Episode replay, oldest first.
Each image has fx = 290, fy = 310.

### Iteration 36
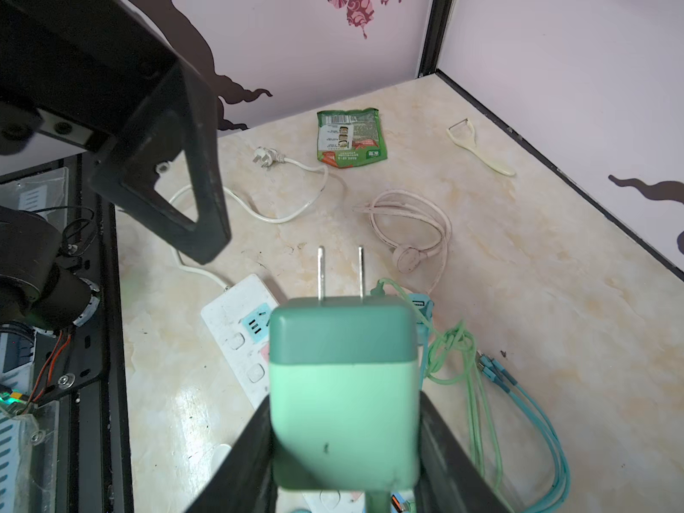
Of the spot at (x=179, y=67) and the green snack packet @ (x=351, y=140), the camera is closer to the spot at (x=179, y=67).
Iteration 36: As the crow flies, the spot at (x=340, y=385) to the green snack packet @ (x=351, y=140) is 51 cm.

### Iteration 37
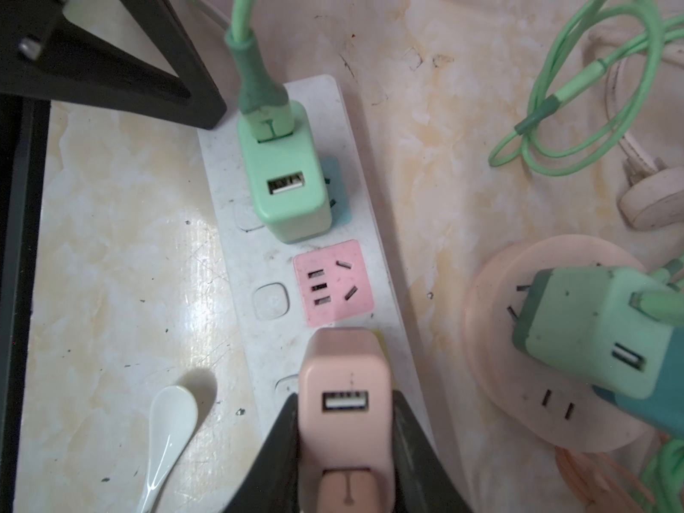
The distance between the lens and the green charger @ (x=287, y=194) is 10 cm.
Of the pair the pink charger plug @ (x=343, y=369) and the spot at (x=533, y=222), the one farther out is the spot at (x=533, y=222).

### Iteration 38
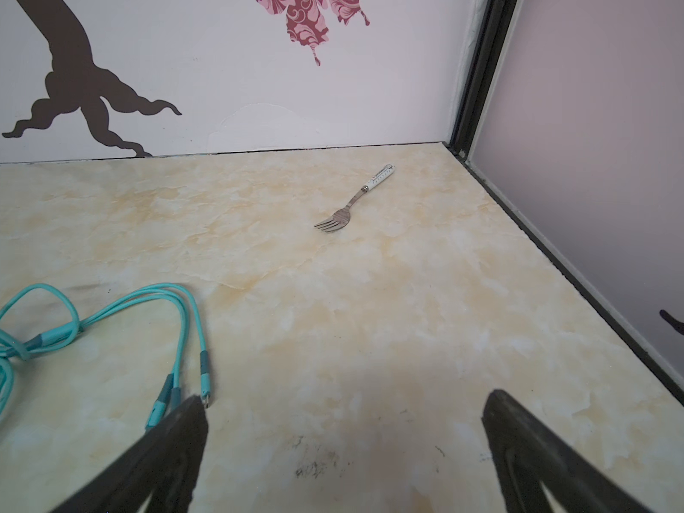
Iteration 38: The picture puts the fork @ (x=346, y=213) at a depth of 35 cm.
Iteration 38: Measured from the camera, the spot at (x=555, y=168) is 36 cm away.
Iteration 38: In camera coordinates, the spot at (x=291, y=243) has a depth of 32 cm.
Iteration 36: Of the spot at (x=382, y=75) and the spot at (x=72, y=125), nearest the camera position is the spot at (x=72, y=125).
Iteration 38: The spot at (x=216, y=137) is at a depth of 48 cm.
